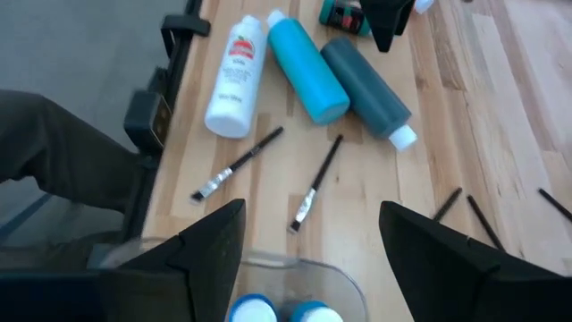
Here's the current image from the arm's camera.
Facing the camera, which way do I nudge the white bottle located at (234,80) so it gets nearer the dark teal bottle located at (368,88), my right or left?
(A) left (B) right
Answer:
(A)
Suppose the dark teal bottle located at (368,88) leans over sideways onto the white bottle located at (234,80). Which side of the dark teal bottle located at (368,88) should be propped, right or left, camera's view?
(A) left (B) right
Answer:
(A)
